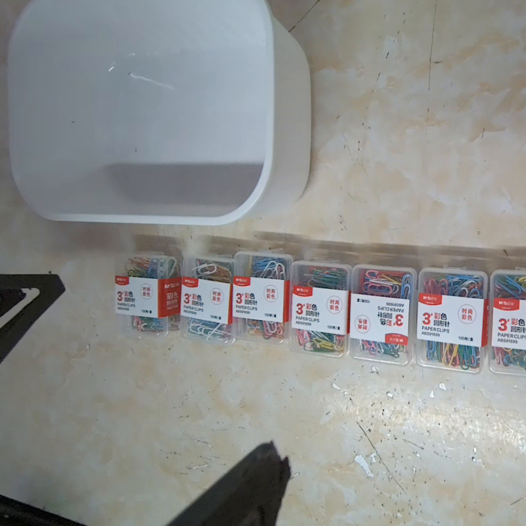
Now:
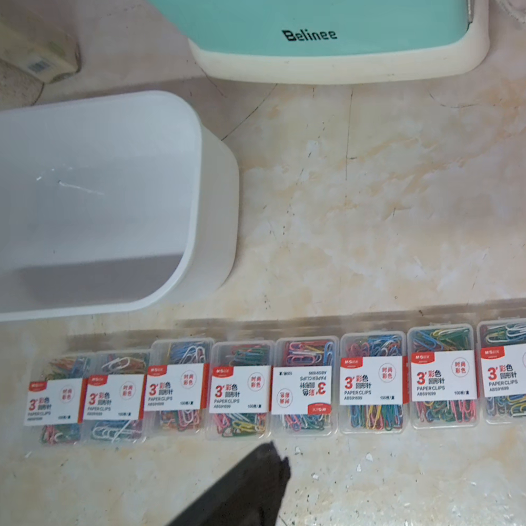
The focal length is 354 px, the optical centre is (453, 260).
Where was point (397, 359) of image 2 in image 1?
[479, 302]
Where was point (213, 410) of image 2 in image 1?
[294, 325]
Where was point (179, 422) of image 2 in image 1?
[264, 330]
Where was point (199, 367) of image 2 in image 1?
[280, 283]
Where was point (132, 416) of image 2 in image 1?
[222, 320]
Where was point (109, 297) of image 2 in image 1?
[191, 201]
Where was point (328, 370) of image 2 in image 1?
[406, 303]
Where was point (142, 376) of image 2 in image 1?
[228, 285]
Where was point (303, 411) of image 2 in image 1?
[380, 339]
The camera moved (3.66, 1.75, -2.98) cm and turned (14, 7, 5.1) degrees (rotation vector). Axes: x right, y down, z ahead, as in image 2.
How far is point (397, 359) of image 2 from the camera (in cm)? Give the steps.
Match in image 1: (479, 302)
Lens distortion: small, but non-square pixels can throw off triangulation
Depth by eye ≈ 26.9 cm
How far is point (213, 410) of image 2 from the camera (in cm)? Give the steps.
Match in image 1: (294, 325)
Lens distortion: small, but non-square pixels can throw off triangulation
Depth by eye ≈ 27.5 cm
